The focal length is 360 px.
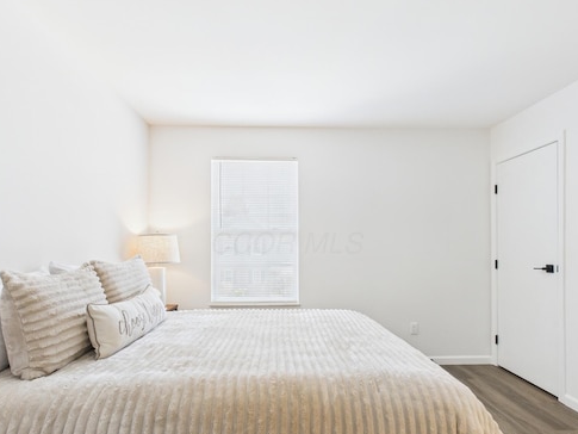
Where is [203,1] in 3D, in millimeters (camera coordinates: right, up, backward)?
(-438, 1090, -1907)

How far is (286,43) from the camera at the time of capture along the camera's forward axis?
2270mm

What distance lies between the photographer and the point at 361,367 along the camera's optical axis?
139cm

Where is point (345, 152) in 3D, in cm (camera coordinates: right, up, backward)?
(59, 67, -383)

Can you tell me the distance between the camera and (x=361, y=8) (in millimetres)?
1963

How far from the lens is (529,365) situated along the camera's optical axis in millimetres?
3133

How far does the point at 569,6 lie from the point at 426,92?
1.09 m

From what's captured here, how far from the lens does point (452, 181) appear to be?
381 cm

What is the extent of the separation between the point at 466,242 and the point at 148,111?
3421 mm

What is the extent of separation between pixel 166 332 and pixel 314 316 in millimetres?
992

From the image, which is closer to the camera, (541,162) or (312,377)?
(312,377)

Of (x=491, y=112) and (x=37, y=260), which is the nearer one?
(x=37, y=260)

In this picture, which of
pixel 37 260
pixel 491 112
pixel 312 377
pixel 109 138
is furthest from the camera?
pixel 491 112

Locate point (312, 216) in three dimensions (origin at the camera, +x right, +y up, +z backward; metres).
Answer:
(0.25, 0.00, -3.76)

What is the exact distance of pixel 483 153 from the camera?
3846 mm

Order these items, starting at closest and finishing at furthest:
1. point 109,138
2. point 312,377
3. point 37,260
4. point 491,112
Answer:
point 312,377 < point 37,260 < point 109,138 < point 491,112

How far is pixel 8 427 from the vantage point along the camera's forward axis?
3.64ft

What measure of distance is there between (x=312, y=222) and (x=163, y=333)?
2.09m

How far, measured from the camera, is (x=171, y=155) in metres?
3.73

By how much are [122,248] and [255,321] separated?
1468mm

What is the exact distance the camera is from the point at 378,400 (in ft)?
3.99

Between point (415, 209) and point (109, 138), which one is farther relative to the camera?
point (415, 209)

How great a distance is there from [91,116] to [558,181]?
11.8 feet
